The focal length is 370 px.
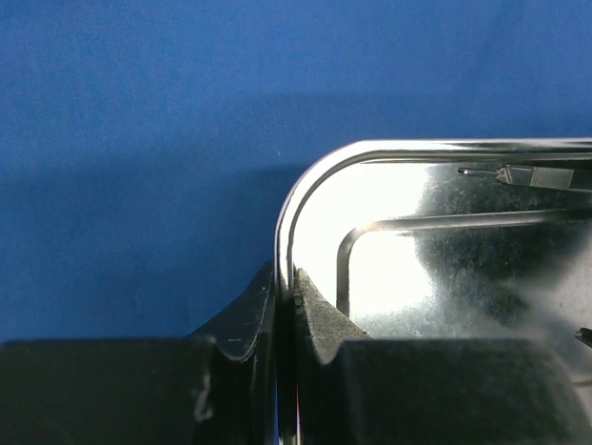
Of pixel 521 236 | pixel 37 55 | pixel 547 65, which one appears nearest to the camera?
pixel 37 55

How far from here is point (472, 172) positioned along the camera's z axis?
0.163 metres

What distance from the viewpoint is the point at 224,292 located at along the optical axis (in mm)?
167

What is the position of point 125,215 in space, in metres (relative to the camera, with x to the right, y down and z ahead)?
(-0.072, -0.003, 0.156)

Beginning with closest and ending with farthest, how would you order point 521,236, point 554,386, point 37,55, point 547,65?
1. point 554,386
2. point 37,55
3. point 521,236
4. point 547,65

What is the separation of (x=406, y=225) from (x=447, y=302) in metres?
0.041

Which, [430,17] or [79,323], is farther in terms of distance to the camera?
[430,17]

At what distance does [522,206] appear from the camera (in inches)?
6.70

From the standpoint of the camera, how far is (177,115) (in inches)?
6.18

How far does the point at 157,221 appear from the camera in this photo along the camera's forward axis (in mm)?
159

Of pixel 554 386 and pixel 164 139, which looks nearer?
pixel 554 386

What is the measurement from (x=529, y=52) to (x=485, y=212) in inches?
3.65

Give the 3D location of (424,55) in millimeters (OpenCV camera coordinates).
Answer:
(61, -80, 178)

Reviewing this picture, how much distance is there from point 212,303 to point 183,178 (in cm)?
5.7

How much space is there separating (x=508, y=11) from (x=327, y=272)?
15.9cm

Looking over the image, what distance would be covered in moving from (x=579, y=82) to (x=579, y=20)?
31 mm

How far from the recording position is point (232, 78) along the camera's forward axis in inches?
6.31

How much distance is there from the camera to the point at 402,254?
0.527 ft

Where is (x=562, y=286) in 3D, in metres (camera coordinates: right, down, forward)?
(0.129, 0.031, 0.180)

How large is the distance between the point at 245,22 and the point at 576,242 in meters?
0.184

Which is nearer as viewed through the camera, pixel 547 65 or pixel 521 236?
pixel 521 236

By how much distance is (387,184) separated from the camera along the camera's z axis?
0.510 feet

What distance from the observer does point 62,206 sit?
150mm
